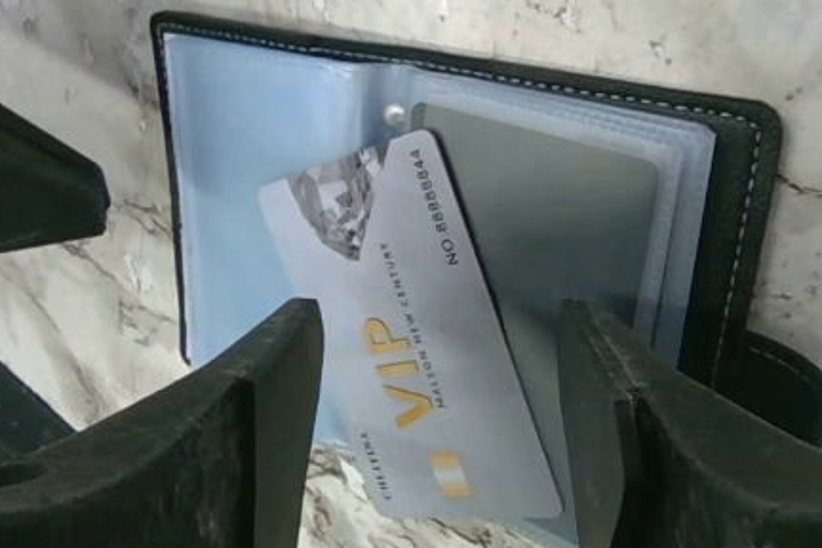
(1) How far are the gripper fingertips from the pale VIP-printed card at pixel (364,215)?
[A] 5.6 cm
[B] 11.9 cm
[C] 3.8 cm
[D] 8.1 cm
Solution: C
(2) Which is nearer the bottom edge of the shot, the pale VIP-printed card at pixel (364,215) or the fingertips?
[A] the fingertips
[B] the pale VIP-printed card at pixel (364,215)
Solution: A
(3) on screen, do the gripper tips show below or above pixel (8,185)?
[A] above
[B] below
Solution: B
